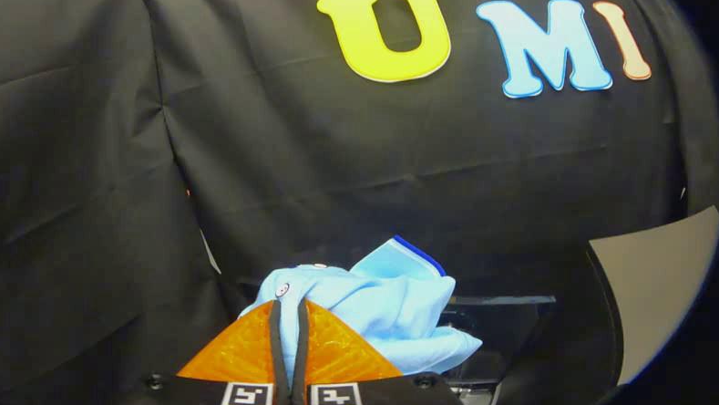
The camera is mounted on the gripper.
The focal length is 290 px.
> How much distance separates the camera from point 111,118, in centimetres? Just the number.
45.4
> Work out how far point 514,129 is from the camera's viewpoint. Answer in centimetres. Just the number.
66.8
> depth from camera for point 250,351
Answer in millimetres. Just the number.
92
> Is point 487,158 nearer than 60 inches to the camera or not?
yes
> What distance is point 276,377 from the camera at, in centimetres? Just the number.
7.8
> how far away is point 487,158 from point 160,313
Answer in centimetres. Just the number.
92.4
